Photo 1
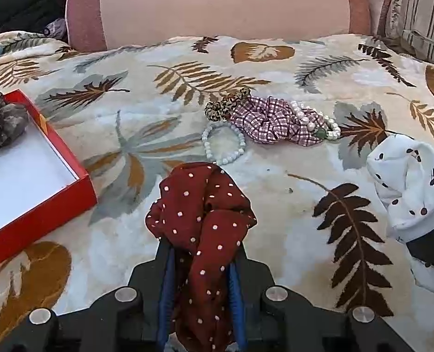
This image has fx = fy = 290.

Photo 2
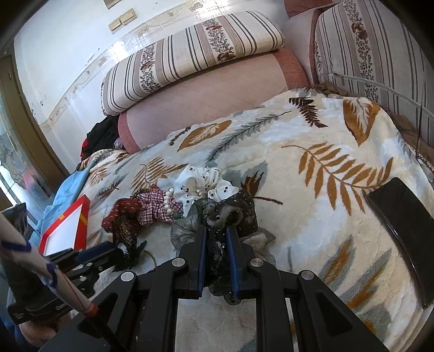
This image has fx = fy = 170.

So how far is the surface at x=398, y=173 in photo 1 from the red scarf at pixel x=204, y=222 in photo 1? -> 9.7 cm.
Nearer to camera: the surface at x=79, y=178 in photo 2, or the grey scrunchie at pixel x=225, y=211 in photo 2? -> The grey scrunchie at pixel x=225, y=211 in photo 2.
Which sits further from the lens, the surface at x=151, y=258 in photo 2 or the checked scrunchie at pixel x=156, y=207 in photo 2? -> The checked scrunchie at pixel x=156, y=207 in photo 2.
